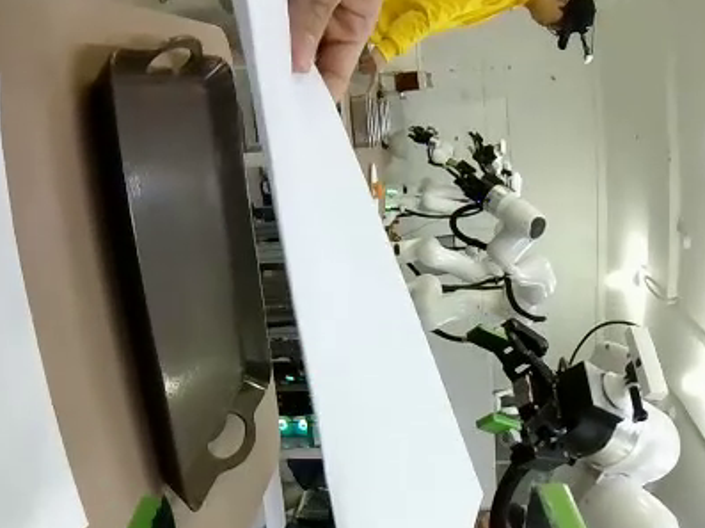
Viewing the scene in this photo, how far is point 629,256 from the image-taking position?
462.0cm

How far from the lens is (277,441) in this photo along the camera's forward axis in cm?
88.8

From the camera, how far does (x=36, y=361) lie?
1.168 feet

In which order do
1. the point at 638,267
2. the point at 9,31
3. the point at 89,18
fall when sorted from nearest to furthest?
the point at 9,31 < the point at 89,18 < the point at 638,267

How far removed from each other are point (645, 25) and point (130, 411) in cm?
439.3

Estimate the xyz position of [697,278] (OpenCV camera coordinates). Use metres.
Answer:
(2.073, 0.049, 3.477)

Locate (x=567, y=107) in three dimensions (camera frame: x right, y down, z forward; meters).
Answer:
(1.837, -1.360, 5.189)

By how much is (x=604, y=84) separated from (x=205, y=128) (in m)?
4.923

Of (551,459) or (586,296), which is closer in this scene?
(551,459)

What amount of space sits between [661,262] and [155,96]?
13.652ft

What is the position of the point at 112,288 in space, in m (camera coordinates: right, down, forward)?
(-0.181, 0.017, 0.459)

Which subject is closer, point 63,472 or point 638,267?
point 63,472

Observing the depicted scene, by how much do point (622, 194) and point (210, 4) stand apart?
357.9 centimetres

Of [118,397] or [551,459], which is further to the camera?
[551,459]

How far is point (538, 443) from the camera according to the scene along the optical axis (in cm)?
57.0

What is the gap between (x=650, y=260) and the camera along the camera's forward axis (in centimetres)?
420.8

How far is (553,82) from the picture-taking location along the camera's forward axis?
5.194 m

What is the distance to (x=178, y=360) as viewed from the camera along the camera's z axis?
55.7cm

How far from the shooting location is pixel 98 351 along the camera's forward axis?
1.426 feet

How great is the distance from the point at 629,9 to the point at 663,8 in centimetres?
57.5

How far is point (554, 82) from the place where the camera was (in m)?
5.189

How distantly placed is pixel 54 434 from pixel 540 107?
17.720 ft

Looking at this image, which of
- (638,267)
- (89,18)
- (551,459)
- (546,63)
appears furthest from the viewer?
(546,63)
